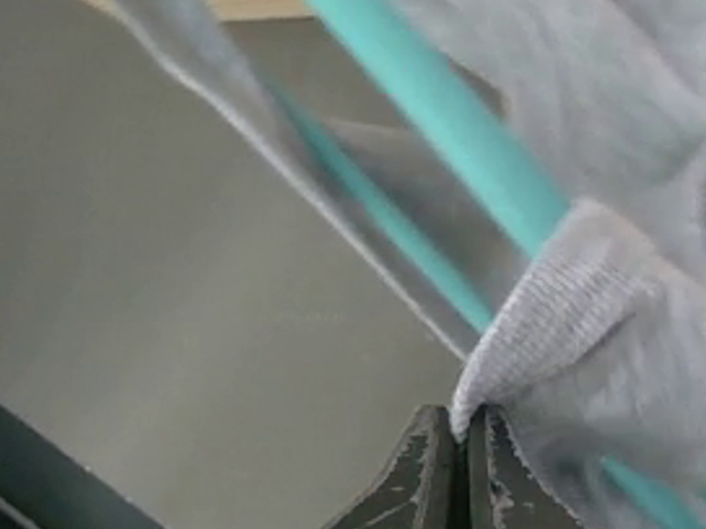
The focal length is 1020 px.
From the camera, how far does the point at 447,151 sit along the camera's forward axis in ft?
0.499

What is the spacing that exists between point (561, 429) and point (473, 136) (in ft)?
0.147

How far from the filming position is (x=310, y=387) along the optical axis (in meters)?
0.362

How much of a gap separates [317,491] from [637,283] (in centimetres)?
23.4

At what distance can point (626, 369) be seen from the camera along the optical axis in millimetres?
142

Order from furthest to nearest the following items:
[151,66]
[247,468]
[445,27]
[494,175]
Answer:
[151,66]
[247,468]
[445,27]
[494,175]

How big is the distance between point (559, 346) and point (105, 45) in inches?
12.54

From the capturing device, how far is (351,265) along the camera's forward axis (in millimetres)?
361

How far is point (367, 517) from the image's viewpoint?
0.327ft

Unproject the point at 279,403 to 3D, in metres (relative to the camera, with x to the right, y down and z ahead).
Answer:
(-0.025, 0.049, 0.365)

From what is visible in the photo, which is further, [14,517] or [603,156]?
[14,517]

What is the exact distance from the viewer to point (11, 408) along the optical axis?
0.411 m

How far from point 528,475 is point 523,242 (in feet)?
0.153

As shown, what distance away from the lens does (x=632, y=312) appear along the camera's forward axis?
5.54 inches

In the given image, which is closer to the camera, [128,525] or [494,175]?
[494,175]

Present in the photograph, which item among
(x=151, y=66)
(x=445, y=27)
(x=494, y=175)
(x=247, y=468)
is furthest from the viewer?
(x=151, y=66)

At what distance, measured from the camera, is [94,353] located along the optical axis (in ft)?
1.308

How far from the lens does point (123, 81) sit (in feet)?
1.341

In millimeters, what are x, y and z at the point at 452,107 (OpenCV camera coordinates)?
(15, -23, 151)

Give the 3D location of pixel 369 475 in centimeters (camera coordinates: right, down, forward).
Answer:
(0.6, 7.2, 34.9)

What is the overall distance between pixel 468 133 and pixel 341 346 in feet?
0.706

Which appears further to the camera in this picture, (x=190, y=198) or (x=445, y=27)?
(x=190, y=198)

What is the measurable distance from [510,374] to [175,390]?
26.2 cm
